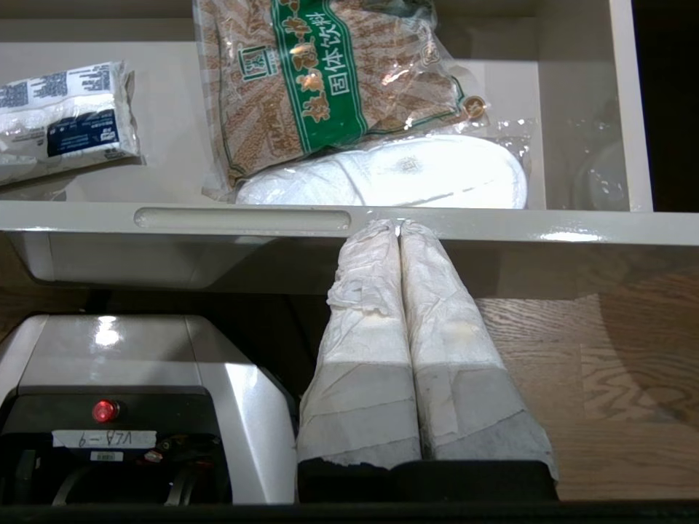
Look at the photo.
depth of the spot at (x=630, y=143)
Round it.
About 26 centimetres.
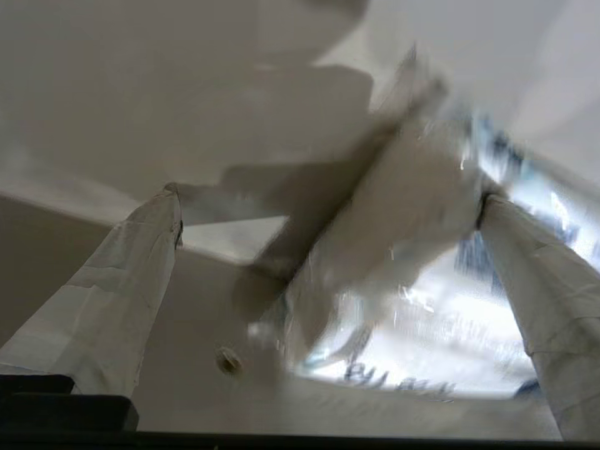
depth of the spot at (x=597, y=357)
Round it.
About 8 centimetres.
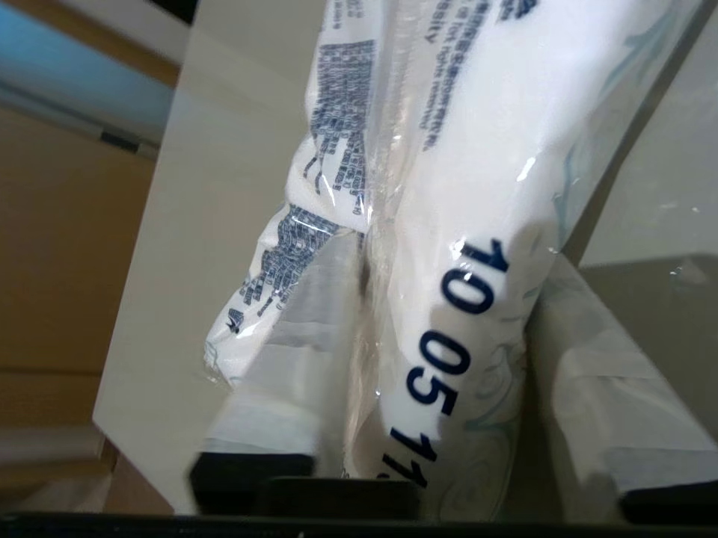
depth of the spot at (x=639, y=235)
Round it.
About 12 centimetres.
